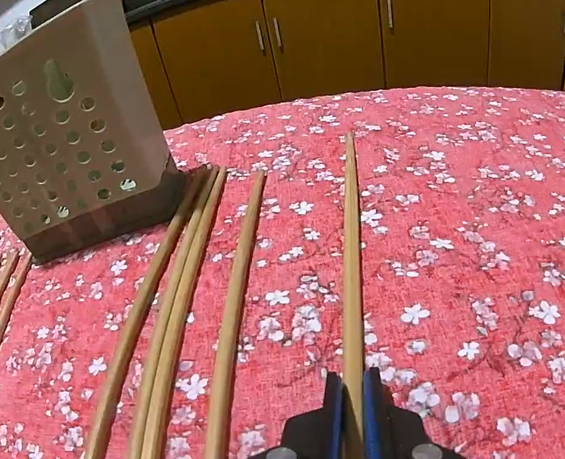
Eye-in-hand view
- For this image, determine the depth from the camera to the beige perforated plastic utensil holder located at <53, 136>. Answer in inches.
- 7.3 inches
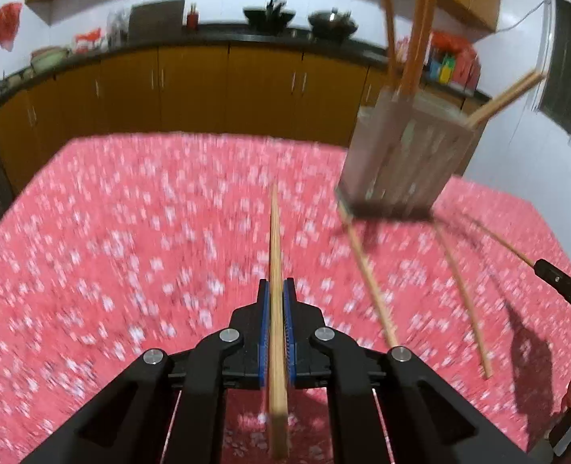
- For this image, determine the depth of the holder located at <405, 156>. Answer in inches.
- 8.6 inches
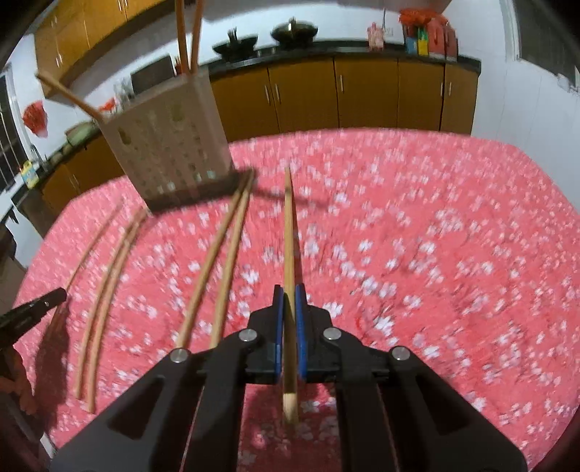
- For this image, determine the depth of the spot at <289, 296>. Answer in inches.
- 4.8 inches
